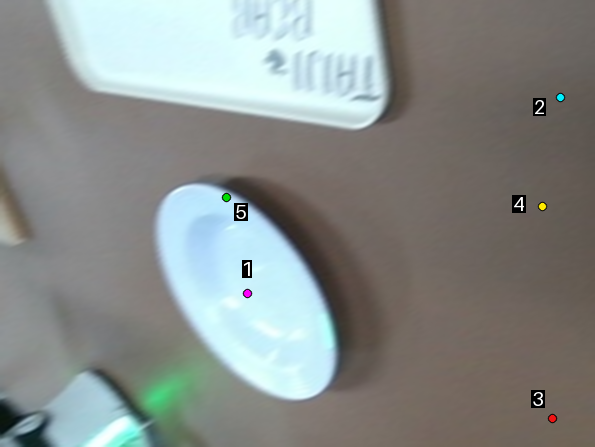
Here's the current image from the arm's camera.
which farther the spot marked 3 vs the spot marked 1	spot marked 1
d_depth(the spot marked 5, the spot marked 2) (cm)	22.3
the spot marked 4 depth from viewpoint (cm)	45.2
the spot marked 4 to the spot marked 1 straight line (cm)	34.5
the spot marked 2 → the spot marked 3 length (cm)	24.3
